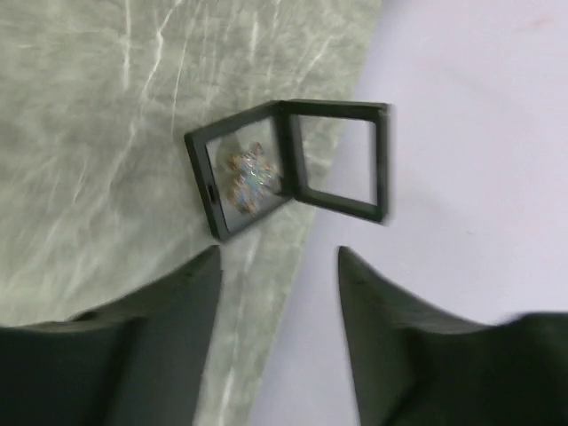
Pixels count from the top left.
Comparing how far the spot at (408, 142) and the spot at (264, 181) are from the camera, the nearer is the spot at (264, 181).
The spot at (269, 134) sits 227 mm from the camera.
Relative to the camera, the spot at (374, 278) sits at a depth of 104 mm.
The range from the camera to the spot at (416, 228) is 280 mm.
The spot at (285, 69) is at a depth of 223 mm.
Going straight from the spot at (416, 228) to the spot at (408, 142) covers 74 mm.
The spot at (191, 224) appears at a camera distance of 201 mm.
